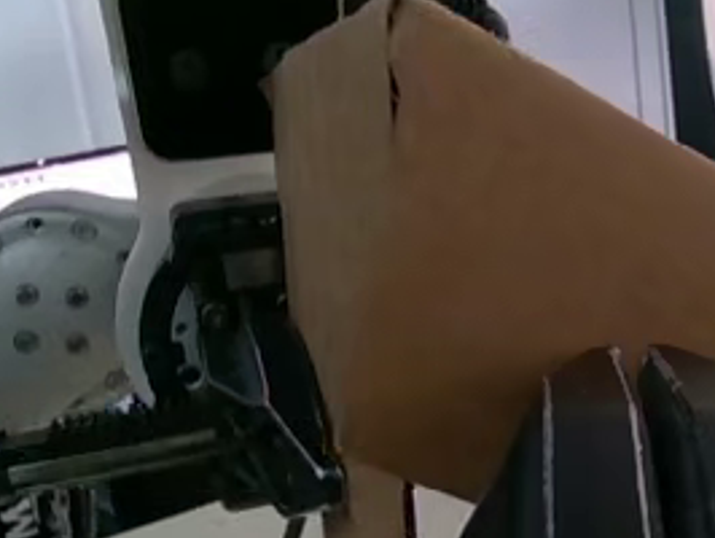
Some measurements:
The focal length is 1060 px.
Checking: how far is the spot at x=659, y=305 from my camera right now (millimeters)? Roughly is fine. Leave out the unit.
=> 104
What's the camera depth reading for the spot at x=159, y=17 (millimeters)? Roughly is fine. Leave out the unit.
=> 208
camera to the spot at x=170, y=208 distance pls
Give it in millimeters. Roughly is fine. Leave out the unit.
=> 228
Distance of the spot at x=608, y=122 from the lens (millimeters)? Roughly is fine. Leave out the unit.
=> 103
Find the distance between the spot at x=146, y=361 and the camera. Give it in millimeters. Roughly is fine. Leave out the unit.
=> 228
